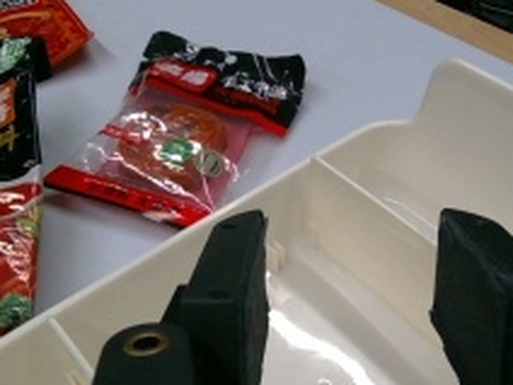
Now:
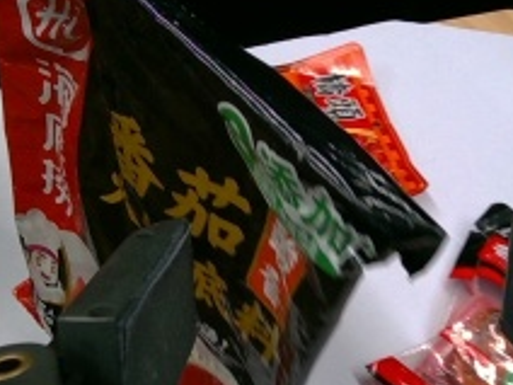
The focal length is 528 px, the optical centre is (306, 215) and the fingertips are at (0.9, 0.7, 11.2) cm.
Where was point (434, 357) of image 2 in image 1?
[97, 151]
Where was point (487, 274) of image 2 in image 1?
[151, 82]
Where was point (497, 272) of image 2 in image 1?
[163, 82]
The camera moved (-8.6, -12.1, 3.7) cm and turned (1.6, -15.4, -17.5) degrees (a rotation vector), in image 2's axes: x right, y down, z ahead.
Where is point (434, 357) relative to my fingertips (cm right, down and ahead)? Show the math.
Match in image 1: (97, 151)
Lens distortion: small
Corrected for the turn = (97, 151) rotated by (-1.6, 15.4, 17.5) degrees = (271, 134)
Shift in y = 134 - 357 = -223 px
Pixels from centre = 134 - 215 = -81 px
Depth = (focal length * move down - pixels from centre * move ahead) / shift = (528 * (-12.1) - (-81) * 3.7) / (-223) = (-6388.8 - (-299.7)) / (-223) = -6089.1 / (-223) = 27.3 cm
Right of the camera = (x - centre x) * depth / focal length = (434 - 306) * 27.3 / 528 = 6.6 cm
Down from the camera = (y - centre y) * depth / focal length = (357 - 215) * 27.3 / 528 = 7.3 cm
Offset = (right, down, depth) - fingertips = (6.6, 7.3, 27.3) - (0.9, 0.7, 11.2) = (5.7, 6.6, 16.1) cm
Would closing now pinch that exact spot? no
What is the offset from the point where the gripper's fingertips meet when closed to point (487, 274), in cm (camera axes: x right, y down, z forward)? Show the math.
Match in image 1: (151, 82)
Lens distortion: small
Corrected for the turn = (151, 82) rotated by (-1.6, 15.4, 17.5) degrees = (338, 83)
Shift in y = 83 - 274 = -191 px
Pixels from centre = 83 - 215 = -132 px
Depth = (focal length * move down - pixels from centre * move ahead) / shift = (528 * (-12.1) - (-132) * 3.7) / (-191) = (-6388.8 - (-488.4)) / (-191) = -5900.4 / (-191) = 30.9 cm
Right of the camera = (x - centre x) * depth / focal length = (487 - 306) * 30.9 / 528 = 10.6 cm
Down from the camera = (y - centre y) * depth / focal length = (274 - 215) * 30.9 / 528 = 3.5 cm
Offset = (right, down, depth) - fingertips = (10.6, 3.5, 30.9) - (0.9, 0.7, 11.2) = (9.7, 2.8, 19.7) cm
Would closing now pinch that exact spot? no
